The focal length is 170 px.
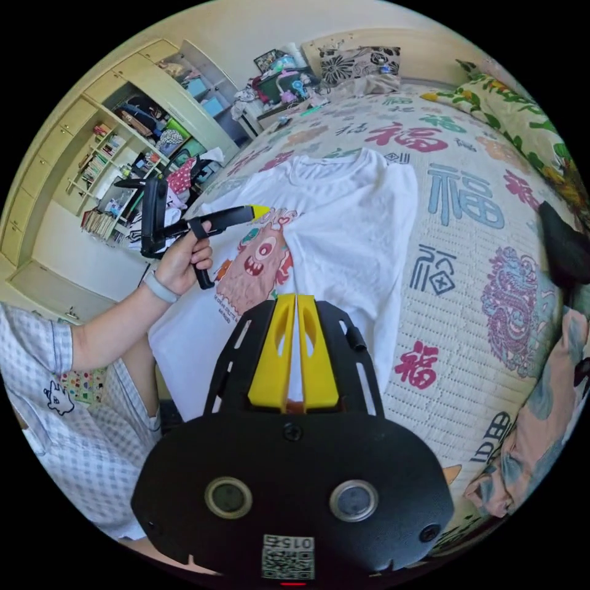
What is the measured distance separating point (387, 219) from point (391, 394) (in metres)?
0.199

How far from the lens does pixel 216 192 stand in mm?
541

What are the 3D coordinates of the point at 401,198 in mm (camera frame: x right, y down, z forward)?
(139, -134, 181)

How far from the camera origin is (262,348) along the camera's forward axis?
0.079m

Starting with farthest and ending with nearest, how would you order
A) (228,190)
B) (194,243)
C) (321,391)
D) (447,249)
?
1. (228,190)
2. (194,243)
3. (447,249)
4. (321,391)

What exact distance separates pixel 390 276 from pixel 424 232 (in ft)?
0.253

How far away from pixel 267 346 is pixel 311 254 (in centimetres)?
17.1

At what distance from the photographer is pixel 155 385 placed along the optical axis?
366mm

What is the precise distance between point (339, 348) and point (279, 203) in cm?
30.8

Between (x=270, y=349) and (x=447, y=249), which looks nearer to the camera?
(x=270, y=349)

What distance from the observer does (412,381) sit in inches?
5.19

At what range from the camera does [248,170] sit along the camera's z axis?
1.580 ft

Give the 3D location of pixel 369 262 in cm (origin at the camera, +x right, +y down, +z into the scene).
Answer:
(8.5, -4.3, 18.7)

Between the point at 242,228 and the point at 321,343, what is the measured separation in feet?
1.074

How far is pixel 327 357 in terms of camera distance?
0.074m

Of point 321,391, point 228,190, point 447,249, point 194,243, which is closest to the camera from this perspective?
point 321,391

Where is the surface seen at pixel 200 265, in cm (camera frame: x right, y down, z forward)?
(-15.1, -5.5, 24.7)

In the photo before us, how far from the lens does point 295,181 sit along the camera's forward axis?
30.4cm

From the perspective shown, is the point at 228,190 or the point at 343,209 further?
the point at 228,190

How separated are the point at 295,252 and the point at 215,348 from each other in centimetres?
19.6

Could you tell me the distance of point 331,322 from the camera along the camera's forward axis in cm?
9.2

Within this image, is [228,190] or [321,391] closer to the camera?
[321,391]

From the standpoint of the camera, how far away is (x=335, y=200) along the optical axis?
23.7 centimetres
